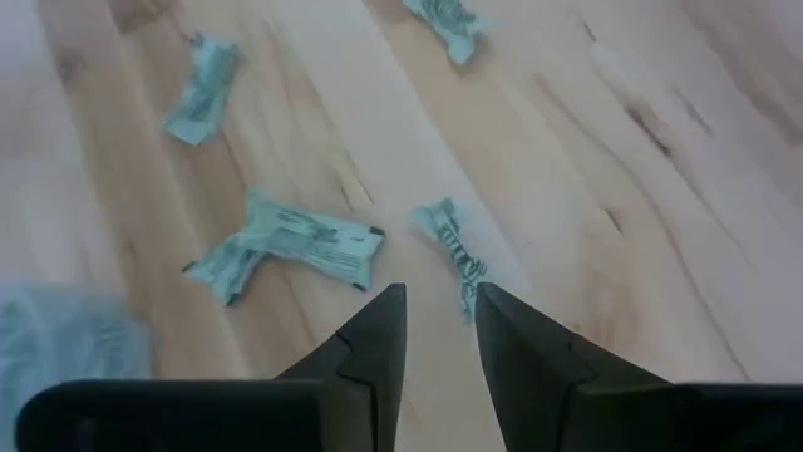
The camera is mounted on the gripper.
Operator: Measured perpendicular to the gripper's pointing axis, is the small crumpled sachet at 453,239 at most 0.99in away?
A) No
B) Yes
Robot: B
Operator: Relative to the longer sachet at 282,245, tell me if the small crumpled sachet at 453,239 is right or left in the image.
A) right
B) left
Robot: A
